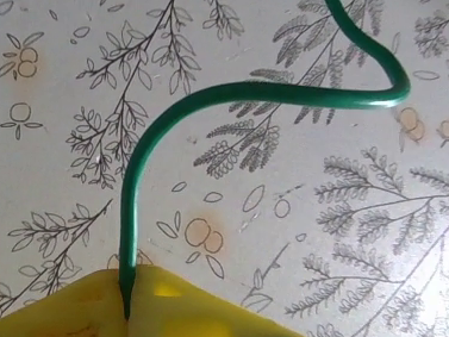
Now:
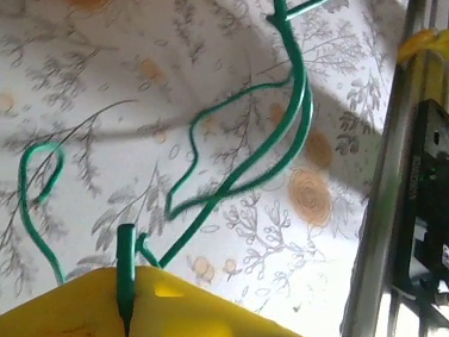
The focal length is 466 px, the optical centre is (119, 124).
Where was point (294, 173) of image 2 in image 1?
out of view
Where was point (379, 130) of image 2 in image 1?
out of view
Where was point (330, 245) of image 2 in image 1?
out of view
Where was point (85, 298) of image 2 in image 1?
on the gripper
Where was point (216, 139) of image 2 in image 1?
out of view
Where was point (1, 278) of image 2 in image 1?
[154, 66]
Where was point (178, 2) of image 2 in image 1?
out of view
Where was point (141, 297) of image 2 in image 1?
on the gripper
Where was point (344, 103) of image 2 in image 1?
out of view
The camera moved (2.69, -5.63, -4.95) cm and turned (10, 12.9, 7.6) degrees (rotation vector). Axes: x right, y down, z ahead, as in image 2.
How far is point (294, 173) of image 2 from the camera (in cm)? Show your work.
In image 1: out of view, so can't triangulate
Depth ≈ 30.8 cm
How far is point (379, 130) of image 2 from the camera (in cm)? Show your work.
In image 1: out of view, so can't triangulate
Depth ≈ 37.7 cm
